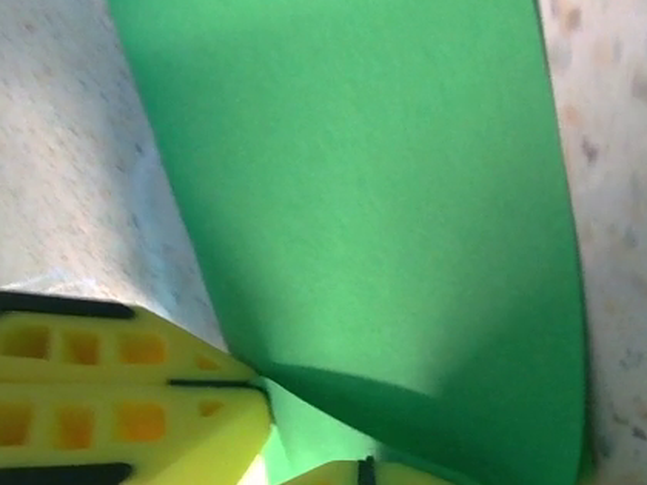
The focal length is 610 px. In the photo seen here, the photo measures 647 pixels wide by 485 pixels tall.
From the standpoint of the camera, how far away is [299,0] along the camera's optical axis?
0.092 m

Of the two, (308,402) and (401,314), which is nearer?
(401,314)

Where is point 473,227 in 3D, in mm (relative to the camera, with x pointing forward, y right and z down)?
(78, 20, -2)

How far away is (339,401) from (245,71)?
0.209 ft

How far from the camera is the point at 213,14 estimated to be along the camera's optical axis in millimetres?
113

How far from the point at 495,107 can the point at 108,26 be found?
0.125 meters

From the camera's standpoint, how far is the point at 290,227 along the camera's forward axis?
113 mm

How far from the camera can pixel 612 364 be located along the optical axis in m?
0.066

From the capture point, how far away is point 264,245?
0.404 feet

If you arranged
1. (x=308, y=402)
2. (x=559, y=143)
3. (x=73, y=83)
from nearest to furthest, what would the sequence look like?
(x=559, y=143) < (x=308, y=402) < (x=73, y=83)

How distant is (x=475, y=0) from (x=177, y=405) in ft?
0.310

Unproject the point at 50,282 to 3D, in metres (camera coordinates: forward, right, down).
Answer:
(0.320, -0.141, 0.021)

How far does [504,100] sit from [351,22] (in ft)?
0.090

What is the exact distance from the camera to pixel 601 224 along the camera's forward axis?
63mm

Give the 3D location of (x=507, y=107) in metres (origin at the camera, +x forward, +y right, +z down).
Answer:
(0.069, 0.021, -0.016)

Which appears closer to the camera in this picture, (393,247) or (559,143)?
(559,143)

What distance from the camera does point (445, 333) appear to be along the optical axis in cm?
8.7

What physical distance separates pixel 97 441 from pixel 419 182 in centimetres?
7.7

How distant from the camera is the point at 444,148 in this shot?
78 millimetres

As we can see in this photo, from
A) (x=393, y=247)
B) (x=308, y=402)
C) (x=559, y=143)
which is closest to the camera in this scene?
(x=559, y=143)

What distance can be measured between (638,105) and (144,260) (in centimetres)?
15.7

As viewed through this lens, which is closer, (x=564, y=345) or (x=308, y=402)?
(x=564, y=345)

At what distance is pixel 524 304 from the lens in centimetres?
7.4
